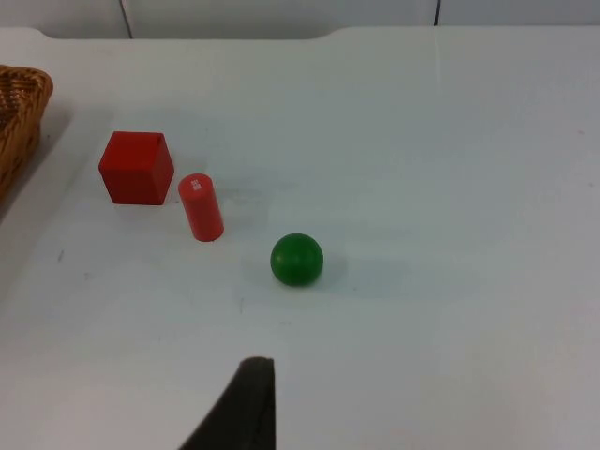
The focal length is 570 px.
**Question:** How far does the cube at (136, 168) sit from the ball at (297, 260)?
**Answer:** 17.2 centimeters

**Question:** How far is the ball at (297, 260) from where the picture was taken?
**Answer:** 45.4 centimeters

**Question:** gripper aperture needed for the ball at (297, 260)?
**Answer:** 4.4 centimeters

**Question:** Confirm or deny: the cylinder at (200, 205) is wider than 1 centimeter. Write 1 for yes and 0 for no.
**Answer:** 1

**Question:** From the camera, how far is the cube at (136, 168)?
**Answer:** 50.8 centimeters

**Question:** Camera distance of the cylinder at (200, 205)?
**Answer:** 47.8 centimeters

